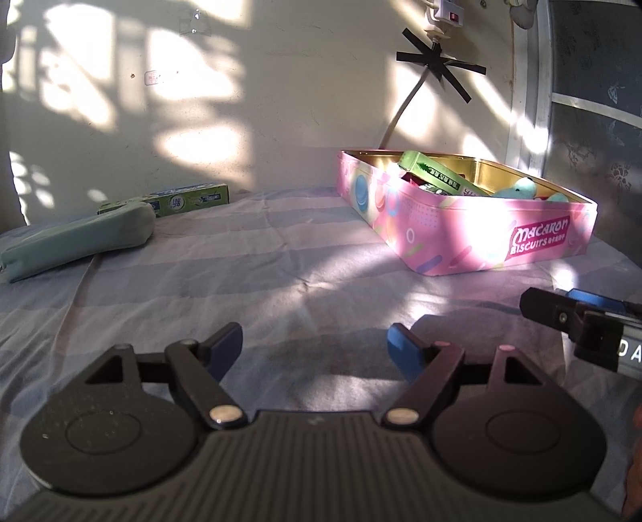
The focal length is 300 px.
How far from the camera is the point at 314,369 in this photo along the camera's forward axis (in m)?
0.16

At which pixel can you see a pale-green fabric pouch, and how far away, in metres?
[80, 240], 0.251 metres

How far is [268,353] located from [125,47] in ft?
1.67

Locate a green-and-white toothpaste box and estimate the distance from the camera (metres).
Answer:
[188,198], 0.409 metres

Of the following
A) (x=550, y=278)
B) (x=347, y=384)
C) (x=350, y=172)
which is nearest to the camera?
(x=347, y=384)

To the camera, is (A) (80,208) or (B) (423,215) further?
(A) (80,208)

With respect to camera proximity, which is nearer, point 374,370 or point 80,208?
point 374,370

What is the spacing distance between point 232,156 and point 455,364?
1.559 feet

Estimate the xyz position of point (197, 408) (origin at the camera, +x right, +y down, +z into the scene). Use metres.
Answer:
(-0.028, 0.036, 0.061)

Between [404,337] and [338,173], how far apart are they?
38.9 centimetres

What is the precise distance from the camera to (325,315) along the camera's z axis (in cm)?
20.5

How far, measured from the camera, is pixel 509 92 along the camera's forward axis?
20.74 inches

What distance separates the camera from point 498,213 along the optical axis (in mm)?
226

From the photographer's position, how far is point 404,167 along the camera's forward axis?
0.34 metres

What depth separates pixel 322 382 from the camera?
6.09 inches

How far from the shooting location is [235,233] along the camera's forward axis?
329 millimetres

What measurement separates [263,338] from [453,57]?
2.062ft

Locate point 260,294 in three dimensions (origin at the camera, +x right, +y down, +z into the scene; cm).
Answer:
(-4.1, 2.8, 22.7)

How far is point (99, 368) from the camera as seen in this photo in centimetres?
7.0
